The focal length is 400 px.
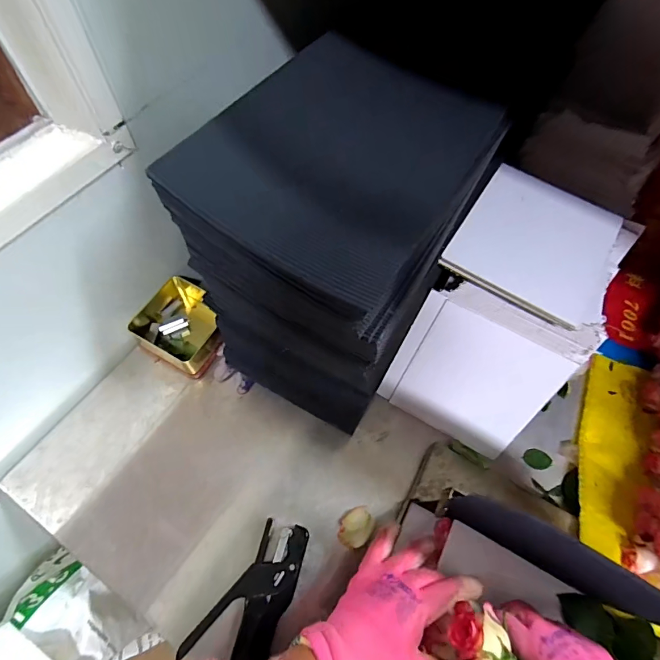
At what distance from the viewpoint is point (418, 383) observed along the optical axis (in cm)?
53.0

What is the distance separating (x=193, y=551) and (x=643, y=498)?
0.564m

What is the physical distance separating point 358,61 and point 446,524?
492 millimetres

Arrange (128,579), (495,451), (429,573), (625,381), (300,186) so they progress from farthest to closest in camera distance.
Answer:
(625,381)
(495,451)
(128,579)
(429,573)
(300,186)

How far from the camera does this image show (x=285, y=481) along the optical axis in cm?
52.1

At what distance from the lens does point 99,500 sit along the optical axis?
487mm

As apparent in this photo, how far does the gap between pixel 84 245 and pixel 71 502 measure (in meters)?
0.312

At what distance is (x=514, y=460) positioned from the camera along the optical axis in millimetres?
545

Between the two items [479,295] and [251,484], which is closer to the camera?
[479,295]

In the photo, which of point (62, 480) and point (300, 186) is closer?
point (300, 186)

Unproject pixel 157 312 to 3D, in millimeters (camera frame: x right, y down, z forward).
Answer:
(-260, -27, 601)

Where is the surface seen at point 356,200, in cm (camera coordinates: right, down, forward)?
(2.2, -10.6, 32.7)

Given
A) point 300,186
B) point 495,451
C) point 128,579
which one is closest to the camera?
point 300,186

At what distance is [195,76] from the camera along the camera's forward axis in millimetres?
441

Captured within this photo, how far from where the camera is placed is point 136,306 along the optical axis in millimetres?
559

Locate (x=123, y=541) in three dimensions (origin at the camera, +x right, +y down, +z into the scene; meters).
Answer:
(-0.242, 0.248, 0.469)

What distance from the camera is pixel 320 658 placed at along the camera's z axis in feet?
1.005

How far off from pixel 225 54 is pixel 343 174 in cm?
25.4

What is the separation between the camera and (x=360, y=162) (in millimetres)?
342

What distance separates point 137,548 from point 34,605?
243 mm

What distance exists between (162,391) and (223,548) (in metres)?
0.225

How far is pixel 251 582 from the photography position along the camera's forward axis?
1.420 feet

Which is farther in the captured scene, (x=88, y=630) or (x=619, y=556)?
(x=88, y=630)
